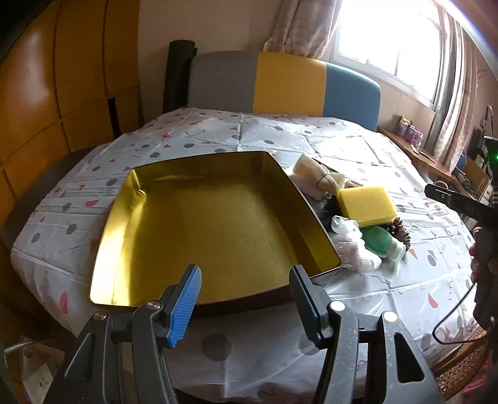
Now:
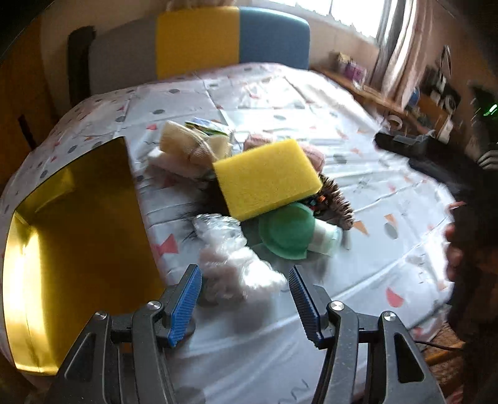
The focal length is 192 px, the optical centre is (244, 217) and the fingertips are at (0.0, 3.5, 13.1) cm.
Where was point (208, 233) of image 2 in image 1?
[342, 226]
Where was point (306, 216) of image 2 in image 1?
[386, 233]
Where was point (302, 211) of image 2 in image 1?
[383, 230]
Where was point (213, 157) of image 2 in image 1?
[337, 186]
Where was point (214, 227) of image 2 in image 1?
[347, 223]
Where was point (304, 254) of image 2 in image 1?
[385, 255]
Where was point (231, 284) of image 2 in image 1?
[351, 259]
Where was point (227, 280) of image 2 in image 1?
[349, 256]
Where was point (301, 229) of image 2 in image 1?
[384, 239]
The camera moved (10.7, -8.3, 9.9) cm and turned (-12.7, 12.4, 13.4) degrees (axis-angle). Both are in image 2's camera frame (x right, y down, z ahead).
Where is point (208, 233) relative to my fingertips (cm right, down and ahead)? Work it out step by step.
Same point in image 1: (342, 226)
Lens distortion: too large to triangulate
Depth ≈ 16.4 cm
Right of the camera ≈ -3.2 cm
Down from the camera ≈ 1.5 cm
Offset = (right, down, depth) − fingertips = (-3.2, 1.5, 16.4) − (0.0, 3.5, 13.1) = (-3.2, -2.0, 3.3) cm
Between the fingers? no
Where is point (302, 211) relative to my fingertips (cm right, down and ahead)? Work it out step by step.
Same point in image 1: (383, 230)
Lens distortion: too large to triangulate
Depth ≈ 20.4 cm
Right of the camera = (x − centre x) × depth ÷ focal length = (302 − 244) × 20.4 ÷ 192 = 6.2 cm
Down from the camera = (y − centre y) × depth ÷ focal length = (211 − 217) × 20.4 ÷ 192 = -0.6 cm
Offset = (right, down, depth) − fingertips = (6.2, -0.6, 20.4) − (0.0, 3.5, 13.1) = (6.2, -4.1, 7.3) cm
Between the fingers? no
